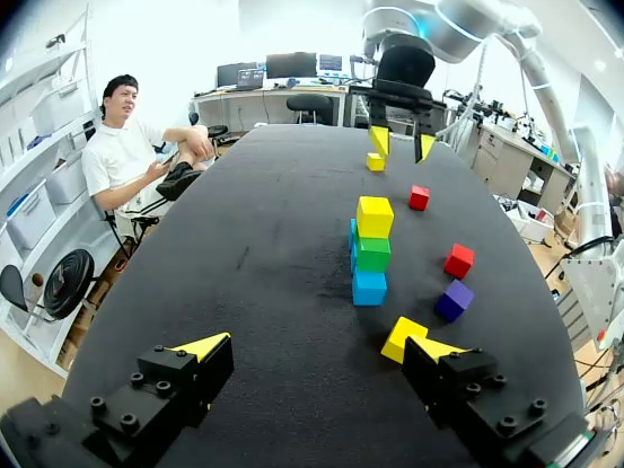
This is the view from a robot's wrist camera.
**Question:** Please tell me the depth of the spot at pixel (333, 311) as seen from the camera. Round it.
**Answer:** 24 centimeters

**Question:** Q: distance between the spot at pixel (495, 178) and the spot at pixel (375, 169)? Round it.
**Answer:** 177 centimeters

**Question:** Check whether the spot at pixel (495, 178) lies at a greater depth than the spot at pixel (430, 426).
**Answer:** Yes

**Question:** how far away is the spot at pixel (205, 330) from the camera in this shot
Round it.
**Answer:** 21 centimeters

